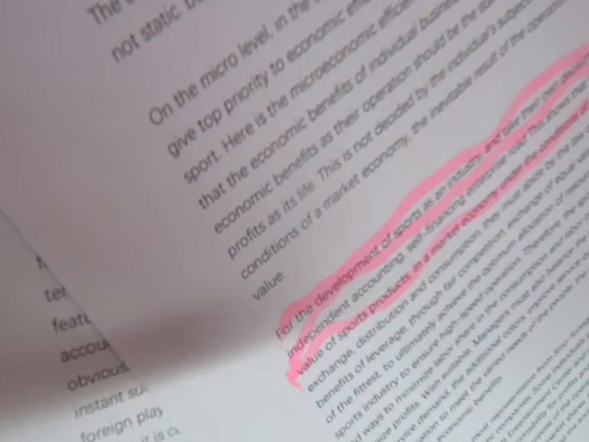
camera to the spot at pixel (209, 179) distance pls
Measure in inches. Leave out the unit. 4.6
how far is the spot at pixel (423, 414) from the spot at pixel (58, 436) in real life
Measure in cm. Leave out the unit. 11.4
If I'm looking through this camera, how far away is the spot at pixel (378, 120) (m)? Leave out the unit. 0.139
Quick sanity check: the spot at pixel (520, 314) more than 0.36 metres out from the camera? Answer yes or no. no
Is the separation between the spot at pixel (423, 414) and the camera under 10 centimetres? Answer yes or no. no
